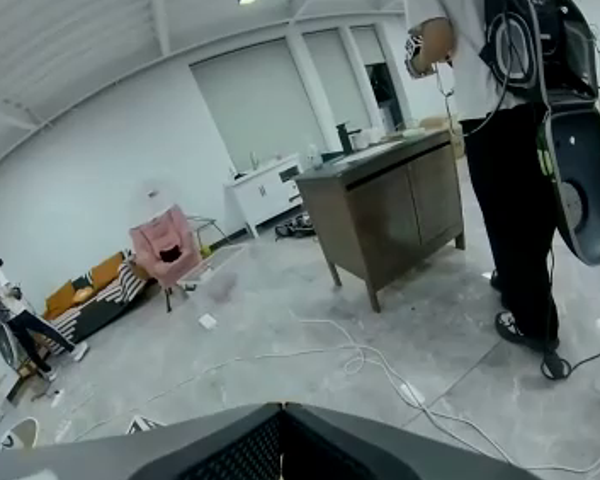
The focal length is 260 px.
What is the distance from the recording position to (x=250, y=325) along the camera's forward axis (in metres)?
1.647

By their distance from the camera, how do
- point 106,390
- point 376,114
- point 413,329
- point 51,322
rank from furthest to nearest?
point 376,114, point 51,322, point 106,390, point 413,329

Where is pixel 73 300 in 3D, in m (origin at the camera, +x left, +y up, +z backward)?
(3.166, -0.730, -2.792)

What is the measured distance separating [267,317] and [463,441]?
4.322ft

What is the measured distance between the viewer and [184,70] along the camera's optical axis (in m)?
3.215

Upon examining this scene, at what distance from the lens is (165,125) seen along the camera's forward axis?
3251 mm

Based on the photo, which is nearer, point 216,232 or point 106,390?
point 106,390

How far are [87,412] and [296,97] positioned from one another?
4710 millimetres

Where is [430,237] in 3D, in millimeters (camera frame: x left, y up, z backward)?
(-737, 30, -1385)

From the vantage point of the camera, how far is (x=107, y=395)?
1.403 m

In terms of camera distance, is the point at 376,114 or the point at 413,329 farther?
the point at 376,114

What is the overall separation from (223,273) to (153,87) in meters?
2.955

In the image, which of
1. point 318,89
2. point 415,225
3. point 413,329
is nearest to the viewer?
point 413,329

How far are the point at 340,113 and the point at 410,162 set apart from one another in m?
3.578

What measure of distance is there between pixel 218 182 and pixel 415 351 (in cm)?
339.3

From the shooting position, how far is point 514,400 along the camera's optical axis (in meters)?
0.648

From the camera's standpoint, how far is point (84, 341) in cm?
248.8

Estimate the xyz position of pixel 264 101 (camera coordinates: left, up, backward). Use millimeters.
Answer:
(524, 2148, -3809)

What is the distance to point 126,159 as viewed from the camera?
10.240 feet

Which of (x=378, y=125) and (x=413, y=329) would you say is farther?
(x=378, y=125)

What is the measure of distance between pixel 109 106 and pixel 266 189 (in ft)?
8.198

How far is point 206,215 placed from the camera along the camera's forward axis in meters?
3.648

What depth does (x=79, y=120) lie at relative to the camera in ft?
9.080
